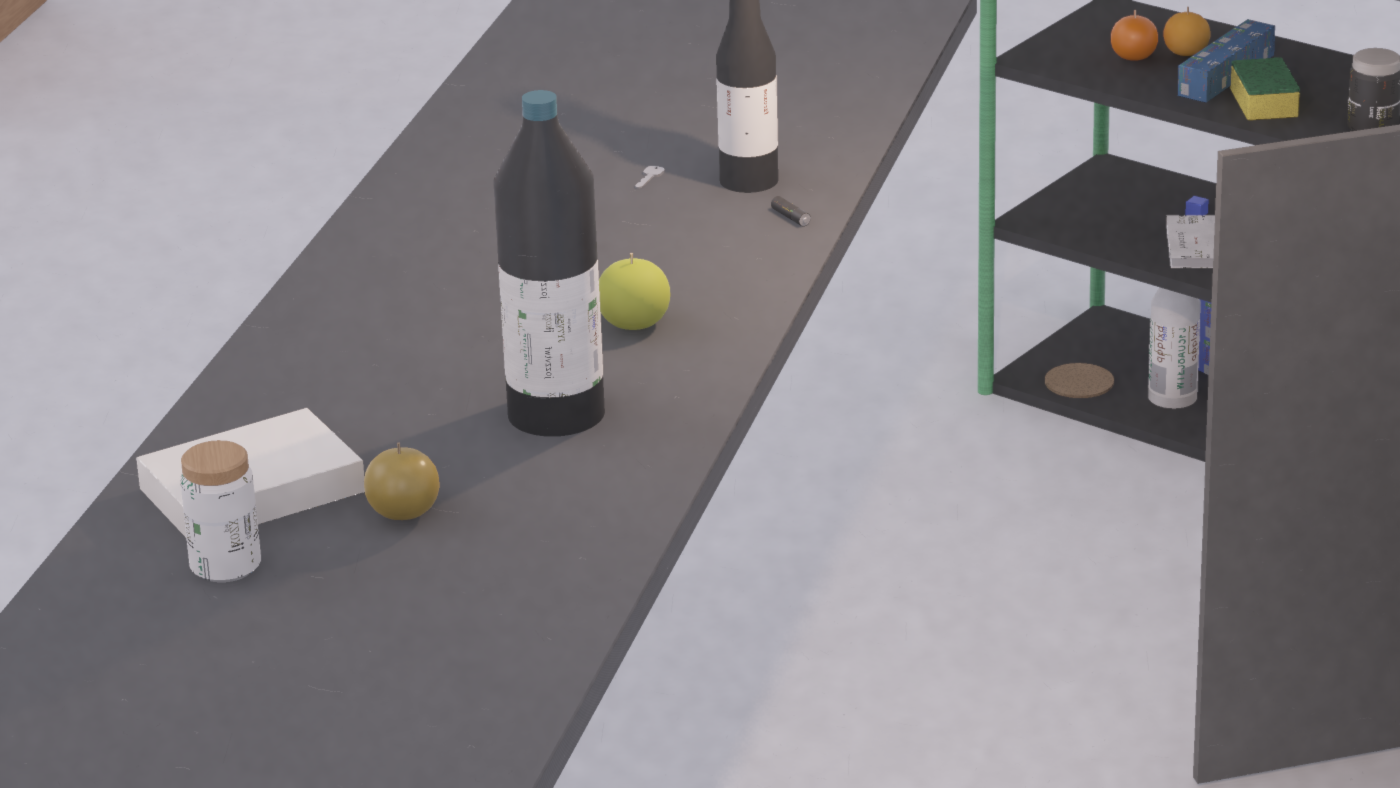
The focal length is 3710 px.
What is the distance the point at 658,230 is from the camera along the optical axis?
368.5cm

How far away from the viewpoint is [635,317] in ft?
11.367

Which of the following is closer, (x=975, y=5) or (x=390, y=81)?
(x=975, y=5)

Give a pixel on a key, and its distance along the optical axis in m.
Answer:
[650,175], 3.794 m

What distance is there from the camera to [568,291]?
325.5 cm

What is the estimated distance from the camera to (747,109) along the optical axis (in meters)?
3.713

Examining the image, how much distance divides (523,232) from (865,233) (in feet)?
7.446

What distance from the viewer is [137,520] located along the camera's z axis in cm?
320.9

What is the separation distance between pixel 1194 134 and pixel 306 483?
2.799 metres

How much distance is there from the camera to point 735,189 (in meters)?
3.758

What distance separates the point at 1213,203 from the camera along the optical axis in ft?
16.195

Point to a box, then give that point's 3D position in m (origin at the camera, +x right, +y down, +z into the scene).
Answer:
(277,462), at (-0.367, 0.059, 3.225)

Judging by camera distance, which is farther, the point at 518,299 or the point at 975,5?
the point at 975,5

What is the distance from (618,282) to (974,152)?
2307mm

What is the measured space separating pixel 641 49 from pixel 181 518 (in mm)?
1103

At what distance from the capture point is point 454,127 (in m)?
3.921

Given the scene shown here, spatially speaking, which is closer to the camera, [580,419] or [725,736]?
[580,419]

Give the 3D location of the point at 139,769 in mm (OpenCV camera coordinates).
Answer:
(-433, 290, 2869)

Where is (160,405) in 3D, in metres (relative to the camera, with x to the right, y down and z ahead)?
(-0.734, 0.016, 5.053)
